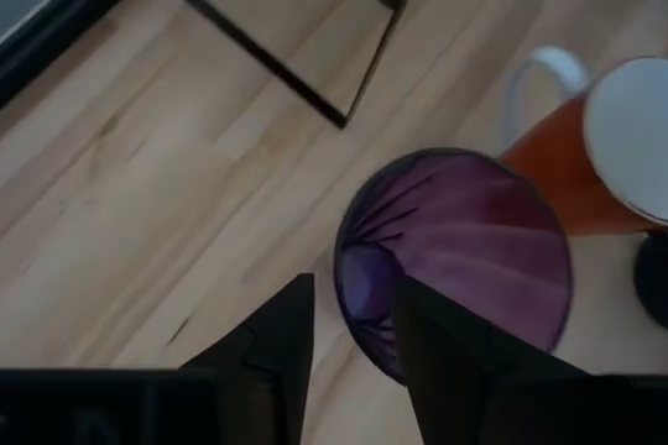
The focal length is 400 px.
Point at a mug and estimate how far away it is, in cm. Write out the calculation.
Location: (615, 156)
Edge pixels: (606, 73), (606, 233)
Apparent size = 233 - 73 = 160 px
True size ≈ 8.8 cm
Distance from the camera = focal length × true size / apparent size = 400 × 8.8 / 160 = 22.0 cm
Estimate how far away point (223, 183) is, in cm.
29.4
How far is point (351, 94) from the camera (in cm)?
31.9
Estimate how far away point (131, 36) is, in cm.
30.4
